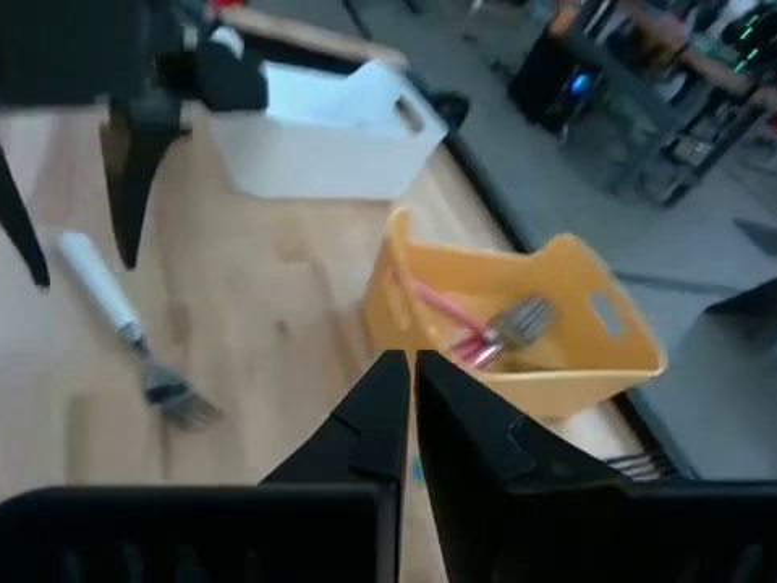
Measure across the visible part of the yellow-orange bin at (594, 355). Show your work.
Physical size ≈ 21.0 cm
Edge pixels: (378, 252), (660, 371)
Size in the image = √((660 − 378)² + (371 − 252)²) = 306 px
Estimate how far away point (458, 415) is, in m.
0.078
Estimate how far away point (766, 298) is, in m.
2.538
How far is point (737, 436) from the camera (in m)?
2.009
